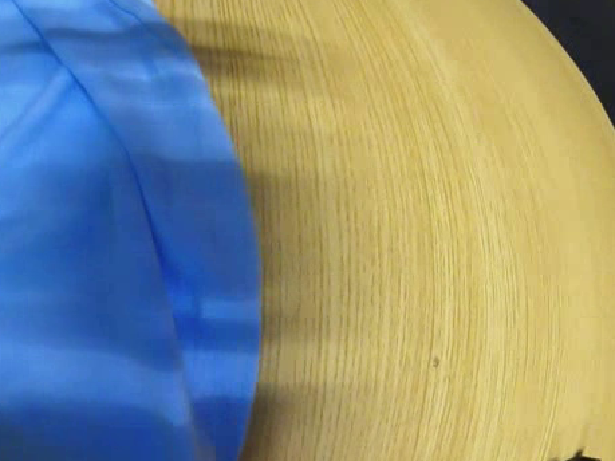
depth of the spot at pixel column 365, row 266:
15.5 cm
the spot at pixel column 232, row 452 z distance from camera:
11.7 cm
which nearer the spot at pixel column 432, row 239 vs the spot at pixel column 51, row 182:
The spot at pixel column 51, row 182
the spot at pixel column 184, row 27 depth:
16.4 cm
the spot at pixel column 156, row 271 camera depth:
11.9 cm
the spot at pixel column 32, row 393 depth value:
9.6 cm
point-to-point distance the spot at pixel column 232, row 452–the spot at pixel column 32, row 393:
6.7 cm
